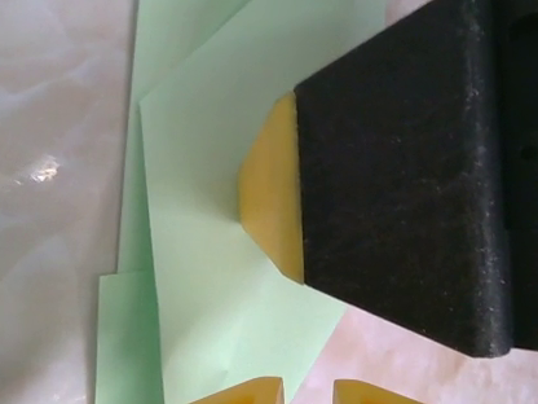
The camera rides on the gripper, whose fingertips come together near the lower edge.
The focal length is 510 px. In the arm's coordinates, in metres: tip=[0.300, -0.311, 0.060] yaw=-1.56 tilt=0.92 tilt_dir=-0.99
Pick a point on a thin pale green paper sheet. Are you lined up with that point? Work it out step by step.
Thin pale green paper sheet: at (238, 323)
Going straight down, the gripper lands at: (174, 355)
Offset right in the picture ≈ 0.019 m
Offset up in the picture ≈ 0.006 m
Picture right, in the arm's axes = (cos(yaw), sin(yaw)) = (cos(-1.56), sin(-1.56)) = (0.011, -1.000)
Picture up, in the arm's axes = (-sin(yaw), cos(yaw)) = (1.000, 0.011)
Move = offset right × picture right + offset up × picture up = 0.019 × (0.011, -1.000) + 0.006 × (1.000, 0.011) = (0.006, -0.019) m
Target = tip + move = (0.300, -0.311) + (0.006, -0.019) = (0.306, -0.330) m
Length of the move = √(0.006² + (-0.019)²) = 0.01992 m
Lined up (within 0.02 m)? 0.01992 < 0.02, so yes
